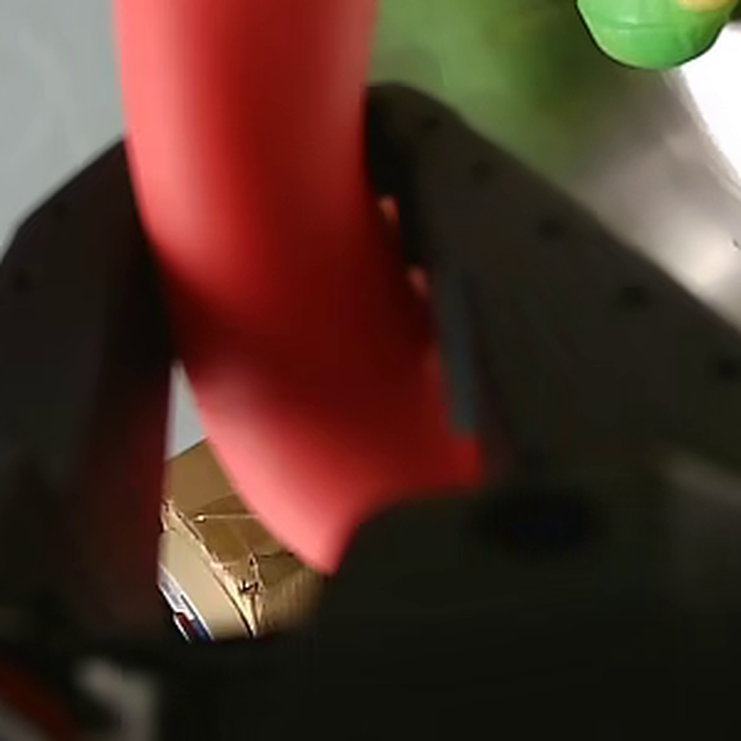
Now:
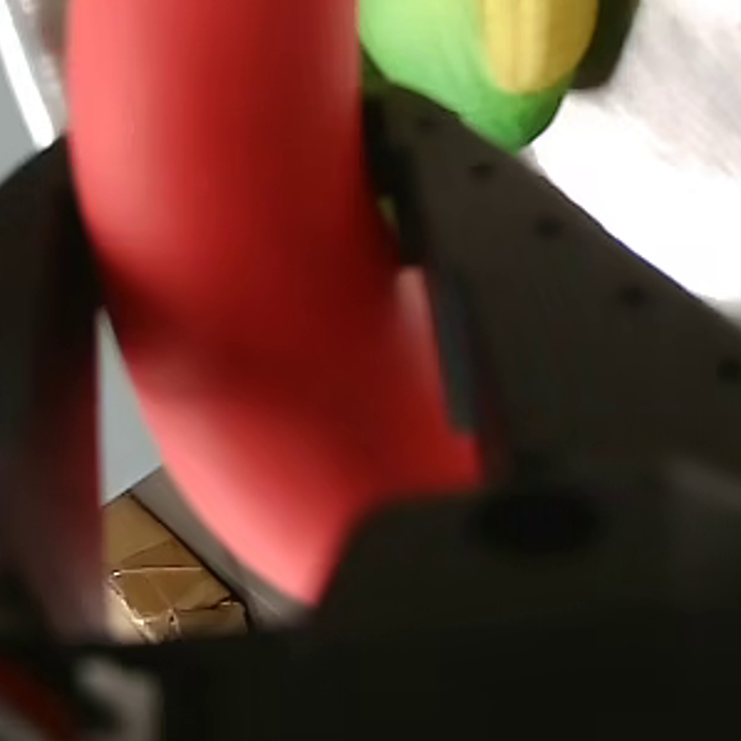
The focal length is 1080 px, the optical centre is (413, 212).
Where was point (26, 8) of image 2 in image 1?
out of view
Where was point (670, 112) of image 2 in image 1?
out of view
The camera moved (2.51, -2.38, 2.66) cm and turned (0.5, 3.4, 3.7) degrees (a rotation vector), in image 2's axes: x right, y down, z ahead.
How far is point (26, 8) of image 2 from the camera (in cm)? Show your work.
Same point in image 1: out of view, so can't triangulate
Depth: about 19.0 cm
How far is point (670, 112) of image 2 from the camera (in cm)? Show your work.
Same point in image 1: out of view, so can't triangulate
Depth: about 21.7 cm
